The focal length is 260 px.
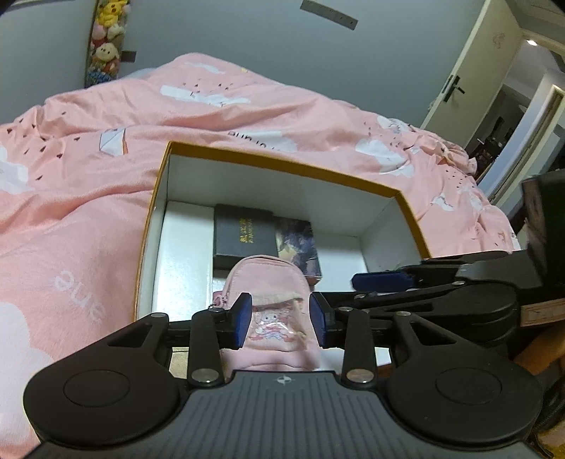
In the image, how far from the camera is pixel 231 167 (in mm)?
267

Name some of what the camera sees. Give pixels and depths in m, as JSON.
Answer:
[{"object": "small pink backpack-shaped pouch", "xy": [268, 282], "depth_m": 0.248}, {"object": "open door", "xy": [470, 71], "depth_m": 1.363}, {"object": "orange-rimmed cardboard box", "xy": [283, 166], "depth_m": 0.278}, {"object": "pink quilt", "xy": [78, 198], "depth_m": 0.211}, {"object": "dark illustrated box", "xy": [298, 247], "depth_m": 0.332}]

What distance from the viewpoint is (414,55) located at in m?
1.51

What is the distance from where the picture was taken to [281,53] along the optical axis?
1535mm

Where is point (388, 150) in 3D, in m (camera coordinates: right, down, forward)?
(0.308, -0.255, 0.707)

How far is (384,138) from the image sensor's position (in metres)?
0.75

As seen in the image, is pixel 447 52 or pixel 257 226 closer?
pixel 257 226

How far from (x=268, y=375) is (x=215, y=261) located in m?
0.23

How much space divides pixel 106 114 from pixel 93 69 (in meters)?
1.58

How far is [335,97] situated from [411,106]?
0.67 metres

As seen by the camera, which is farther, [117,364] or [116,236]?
[116,236]

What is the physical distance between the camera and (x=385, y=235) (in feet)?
1.17

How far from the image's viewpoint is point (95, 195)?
8.91 inches

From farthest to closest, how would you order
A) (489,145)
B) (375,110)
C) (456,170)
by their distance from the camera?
(489,145) > (375,110) > (456,170)

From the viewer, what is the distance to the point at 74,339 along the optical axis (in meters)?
0.12

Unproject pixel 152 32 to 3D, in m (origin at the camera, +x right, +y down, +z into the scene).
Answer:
(-0.925, -1.437, 1.259)

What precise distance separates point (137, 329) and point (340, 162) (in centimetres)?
48.3

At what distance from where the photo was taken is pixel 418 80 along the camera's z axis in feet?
5.42
